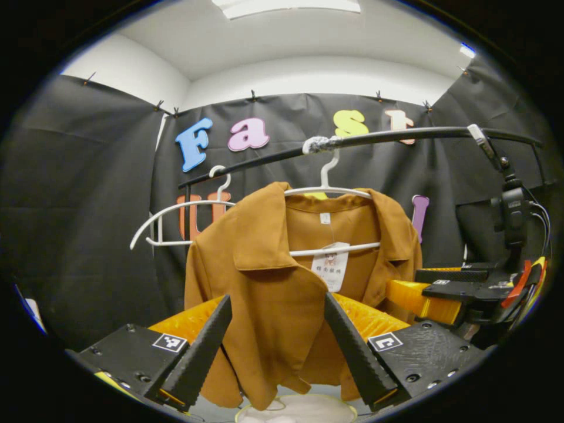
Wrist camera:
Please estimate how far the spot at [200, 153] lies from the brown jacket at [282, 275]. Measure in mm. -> About 900mm.
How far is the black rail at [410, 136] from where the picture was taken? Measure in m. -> The black rail at [410, 136] sits about 0.182m away.
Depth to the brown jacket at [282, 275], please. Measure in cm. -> Depth: 21.0cm.
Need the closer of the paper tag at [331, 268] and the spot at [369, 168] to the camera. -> Going with the paper tag at [331, 268].
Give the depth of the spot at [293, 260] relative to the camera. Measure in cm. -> Estimated at 20.4cm.
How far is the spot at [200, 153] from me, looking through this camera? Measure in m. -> Maybe 0.874m.
